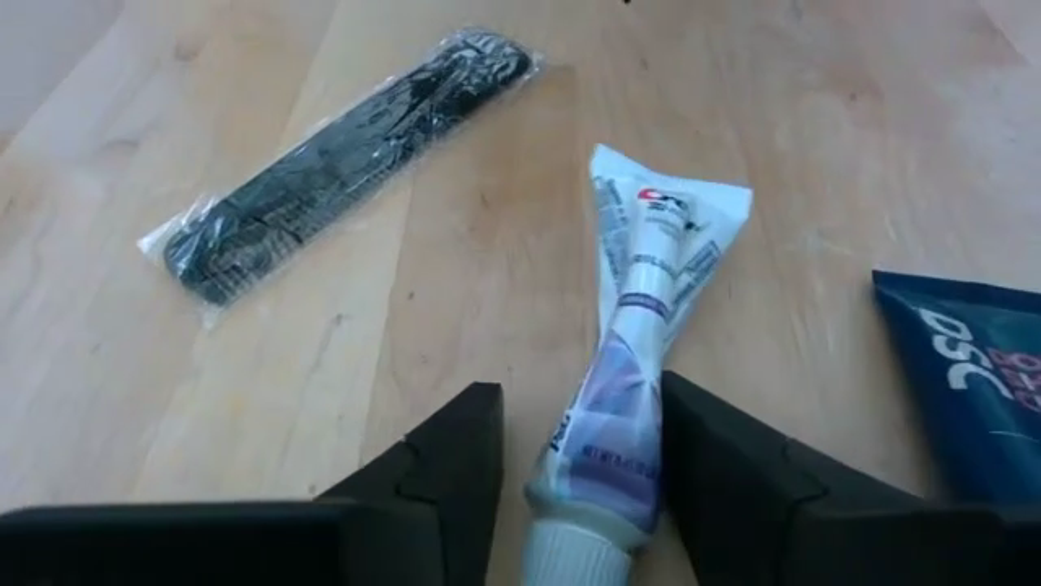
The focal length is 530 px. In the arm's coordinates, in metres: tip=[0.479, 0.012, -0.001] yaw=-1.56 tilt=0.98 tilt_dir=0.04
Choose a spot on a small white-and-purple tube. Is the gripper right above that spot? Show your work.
Small white-and-purple tube: at (636, 326)
Spot straight below the gripper: (573, 391)
Offset right in the picture ≈ 0.011 m
Offset up in the picture ≈ 0.005 m
Picture right, in the arm's axes = (cos(yaw), sin(yaw)) = (cos(-1.56), sin(-1.56)) = (0.011, -1.000)
Picture up, in the arm's axes = (-sin(yaw), cos(yaw)) = (1.000, 0.011)
Move = offset right × picture right + offset up × picture up = 0.011 × (0.011, -1.000) + 0.005 × (1.000, 0.011) = (0.005, -0.011) m
Target = tip + move = (0.479, 0.012) + (0.005, -0.011) = (0.484, 0.001) m
Length of the move = √(0.005² + (-0.011)²) = 0.012 m
Lined up (within 0.02 m)? 0.012 < 0.02, so yes
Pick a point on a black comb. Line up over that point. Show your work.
Black comb: at (342, 155)
Spot straight below the gripper: (573, 391)
Offset right in the picture ≈ -0.064 m
Offset up in the picture ≈ 0.077 m
Picture right, in the arm's axes = (cos(yaw), sin(yaw)) = (cos(-1.56), sin(-1.56)) = (0.011, -1.000)
Picture up, in the arm's axes = (-sin(yaw), cos(yaw)) = (1.000, 0.011)
Move = offset right × picture right + offset up × picture up = -0.064 × (0.011, -1.000) + 0.077 × (1.000, 0.011) = (0.076, 0.065) m
Target = tip + move = (0.479, 0.012) + (0.076, 0.065) = (0.555, 0.077) m
Length of the move = √(0.076² + 0.065²) = 0.100 m
Lined up to begin with (within 0.02 m)? 0.100 ≥ 0.02, so no
